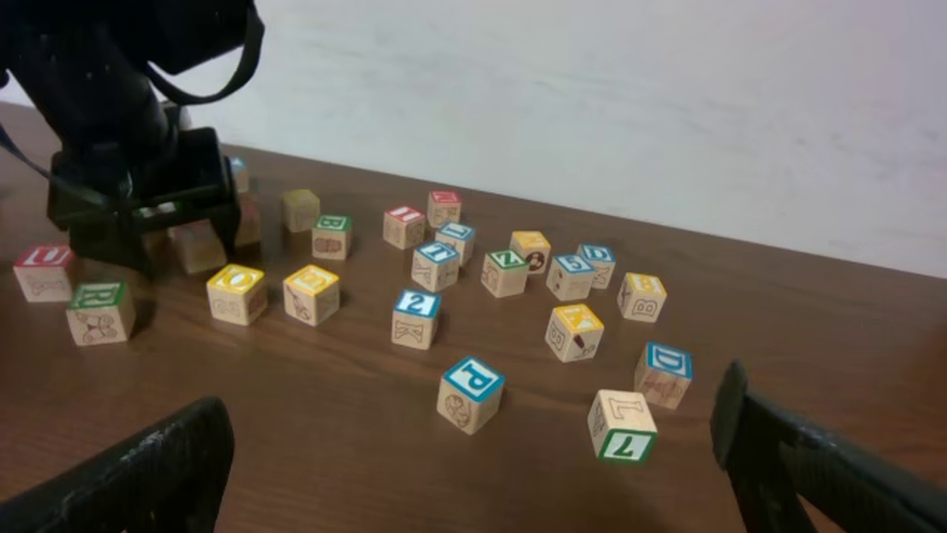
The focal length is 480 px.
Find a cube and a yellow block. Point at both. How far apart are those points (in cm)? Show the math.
Cube: pixel (577, 327), depth ≈ 36.0 cm
Yellow block: pixel (234, 280), depth ≈ 34.6 cm
Offset in the image plane ≈ 25.4 cm
Depth offset = 36.0 - 34.6 = 1.4 cm
Total distance = sqrt(offset in the image plane^2 + depth offset^2) = sqrt(25.4^2 + 1.4^2) = 25.4 cm
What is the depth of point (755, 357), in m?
0.41
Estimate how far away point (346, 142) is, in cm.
62.3
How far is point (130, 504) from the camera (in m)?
0.06
